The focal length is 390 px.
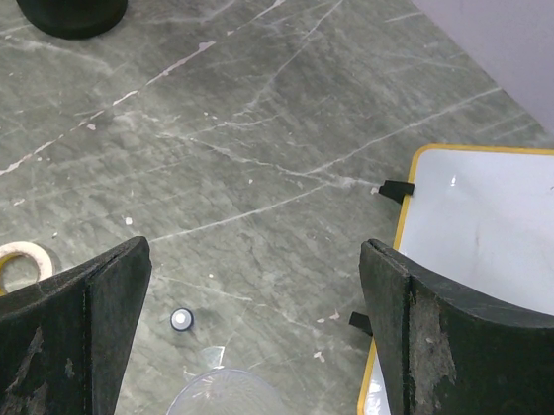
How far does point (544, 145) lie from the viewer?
0.506 metres

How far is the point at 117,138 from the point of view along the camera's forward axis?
40.5 centimetres

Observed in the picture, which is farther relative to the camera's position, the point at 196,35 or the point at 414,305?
the point at 196,35

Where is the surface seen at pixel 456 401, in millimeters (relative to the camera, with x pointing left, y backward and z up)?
(-36, -80, -39)

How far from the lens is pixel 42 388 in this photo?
7.6 centimetres

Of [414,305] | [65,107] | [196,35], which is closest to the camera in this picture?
[414,305]

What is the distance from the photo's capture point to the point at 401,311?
0.109 meters

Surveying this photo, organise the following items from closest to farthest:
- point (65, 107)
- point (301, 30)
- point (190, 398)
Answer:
1. point (190, 398)
2. point (65, 107)
3. point (301, 30)

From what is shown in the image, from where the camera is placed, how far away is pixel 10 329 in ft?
0.217

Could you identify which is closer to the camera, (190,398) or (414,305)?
(414,305)

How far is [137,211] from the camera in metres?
0.387

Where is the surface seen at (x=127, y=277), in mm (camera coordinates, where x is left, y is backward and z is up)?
(48, -123, -22)

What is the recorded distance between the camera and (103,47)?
0.432m

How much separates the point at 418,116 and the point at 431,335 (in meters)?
0.442

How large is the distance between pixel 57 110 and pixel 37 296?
0.384 metres

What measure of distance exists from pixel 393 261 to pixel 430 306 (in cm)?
2.8

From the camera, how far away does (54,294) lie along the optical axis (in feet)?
0.278

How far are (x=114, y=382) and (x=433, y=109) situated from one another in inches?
19.04

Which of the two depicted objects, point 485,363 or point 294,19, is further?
point 294,19

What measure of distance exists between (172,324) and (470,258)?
280 mm

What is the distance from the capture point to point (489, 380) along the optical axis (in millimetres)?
68

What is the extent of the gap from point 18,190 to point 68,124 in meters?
0.083

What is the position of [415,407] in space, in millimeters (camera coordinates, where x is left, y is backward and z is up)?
(-35, -100, -51)
